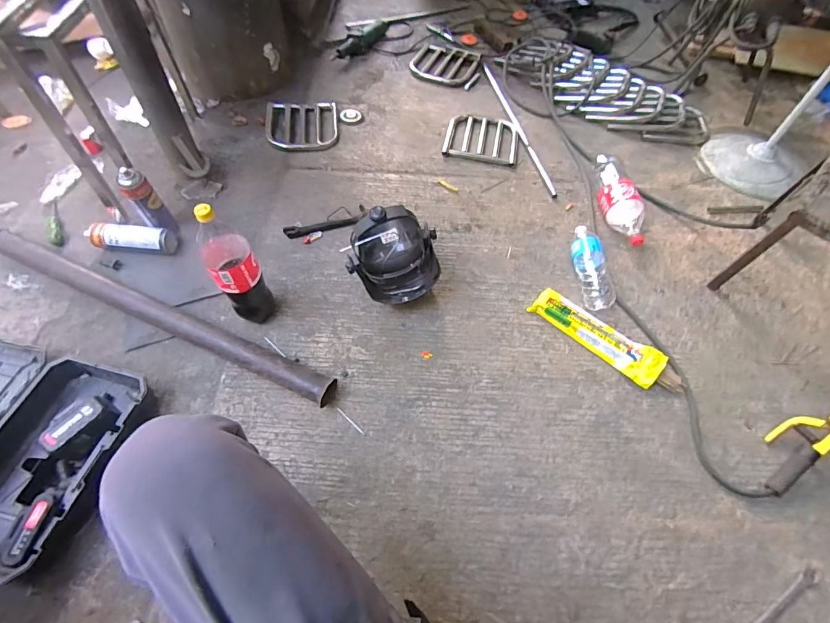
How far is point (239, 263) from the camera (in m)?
0.841
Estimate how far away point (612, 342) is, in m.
0.974
